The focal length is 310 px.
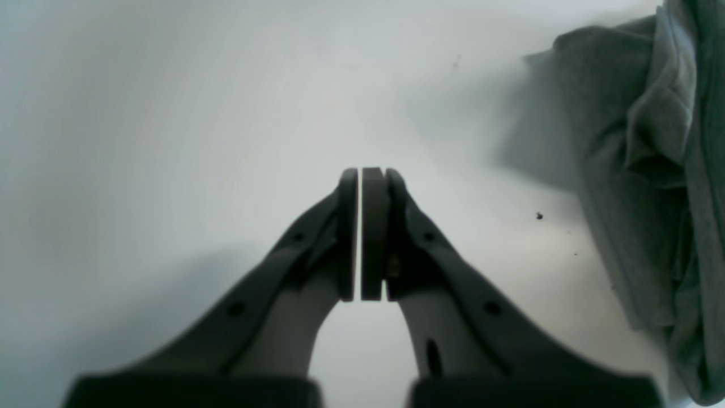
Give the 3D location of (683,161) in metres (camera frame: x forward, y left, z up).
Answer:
(0.165, -0.172, 0.025)

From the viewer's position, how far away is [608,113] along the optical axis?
18.9 cm

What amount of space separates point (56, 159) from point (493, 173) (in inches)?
13.33

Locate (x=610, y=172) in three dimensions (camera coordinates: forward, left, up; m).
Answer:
(0.187, -0.148, 0.021)

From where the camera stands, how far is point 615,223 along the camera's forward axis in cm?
18.6

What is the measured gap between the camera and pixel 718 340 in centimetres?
15.2

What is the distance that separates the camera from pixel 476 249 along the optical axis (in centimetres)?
19.6

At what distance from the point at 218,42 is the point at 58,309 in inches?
9.22

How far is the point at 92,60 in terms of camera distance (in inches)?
10.31

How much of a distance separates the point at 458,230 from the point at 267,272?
0.503 feet

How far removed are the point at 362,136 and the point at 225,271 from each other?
0.440 feet

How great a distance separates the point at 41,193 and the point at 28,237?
35 millimetres

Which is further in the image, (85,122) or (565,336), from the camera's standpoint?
(85,122)

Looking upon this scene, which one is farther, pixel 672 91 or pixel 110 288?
pixel 110 288

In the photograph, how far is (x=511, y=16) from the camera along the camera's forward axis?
0.232 metres

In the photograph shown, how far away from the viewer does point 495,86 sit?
0.222m

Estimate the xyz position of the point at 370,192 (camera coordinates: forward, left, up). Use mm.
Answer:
(97, -1, 5)

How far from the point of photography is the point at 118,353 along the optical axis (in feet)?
0.673

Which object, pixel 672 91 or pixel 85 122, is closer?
pixel 672 91

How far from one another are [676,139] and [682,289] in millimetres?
85

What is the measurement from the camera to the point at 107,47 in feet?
0.864
